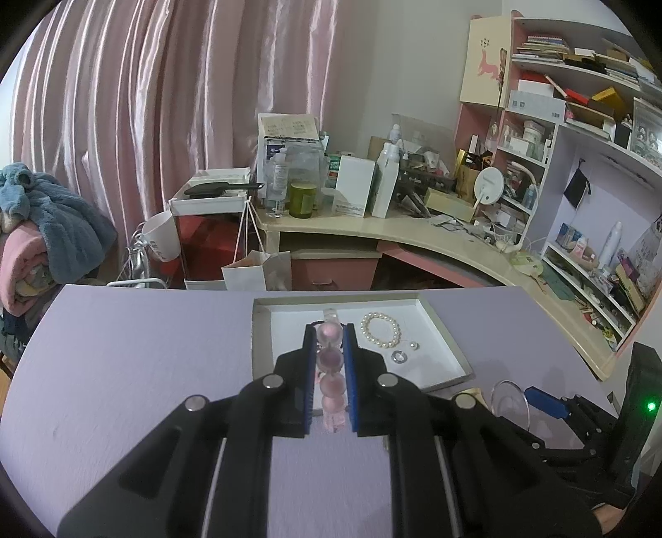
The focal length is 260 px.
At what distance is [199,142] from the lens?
788mm

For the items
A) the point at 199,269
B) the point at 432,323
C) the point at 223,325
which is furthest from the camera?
the point at 199,269

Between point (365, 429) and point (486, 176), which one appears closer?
point (365, 429)

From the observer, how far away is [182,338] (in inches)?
12.61

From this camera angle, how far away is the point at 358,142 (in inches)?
39.53

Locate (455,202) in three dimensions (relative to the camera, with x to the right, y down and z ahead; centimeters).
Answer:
(51.5, -27.9, 93.0)

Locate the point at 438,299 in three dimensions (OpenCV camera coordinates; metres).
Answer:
(0.225, 0.060, 0.492)

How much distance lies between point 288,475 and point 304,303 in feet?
0.858

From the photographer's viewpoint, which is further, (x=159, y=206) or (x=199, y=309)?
(x=159, y=206)

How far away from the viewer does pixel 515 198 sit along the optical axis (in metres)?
0.813

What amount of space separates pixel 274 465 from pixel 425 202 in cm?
101.7

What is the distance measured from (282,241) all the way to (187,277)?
317 millimetres

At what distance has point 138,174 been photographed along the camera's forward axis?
721mm

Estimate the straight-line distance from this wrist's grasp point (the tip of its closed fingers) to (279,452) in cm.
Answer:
19.2

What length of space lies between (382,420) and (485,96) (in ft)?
4.291

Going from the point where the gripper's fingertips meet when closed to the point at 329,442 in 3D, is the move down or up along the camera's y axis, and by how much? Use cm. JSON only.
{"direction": "down", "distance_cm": 15.8}

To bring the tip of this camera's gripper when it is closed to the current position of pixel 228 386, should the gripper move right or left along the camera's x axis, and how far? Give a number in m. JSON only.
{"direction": "left", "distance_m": 0.127}

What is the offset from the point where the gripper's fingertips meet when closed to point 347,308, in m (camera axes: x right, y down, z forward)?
(0.030, 0.030, 0.296)

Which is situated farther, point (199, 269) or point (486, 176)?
point (486, 176)

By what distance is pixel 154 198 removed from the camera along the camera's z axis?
81.2 centimetres

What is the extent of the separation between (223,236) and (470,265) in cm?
76.7

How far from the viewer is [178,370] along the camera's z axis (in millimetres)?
277

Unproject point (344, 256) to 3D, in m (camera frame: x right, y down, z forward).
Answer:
(0.045, -0.045, 0.815)

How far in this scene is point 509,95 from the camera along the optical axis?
68.8 centimetres

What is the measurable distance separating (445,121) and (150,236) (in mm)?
1301

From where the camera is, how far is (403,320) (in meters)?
0.423

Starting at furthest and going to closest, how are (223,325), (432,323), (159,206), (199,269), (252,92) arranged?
(159,206) > (252,92) > (199,269) > (432,323) > (223,325)
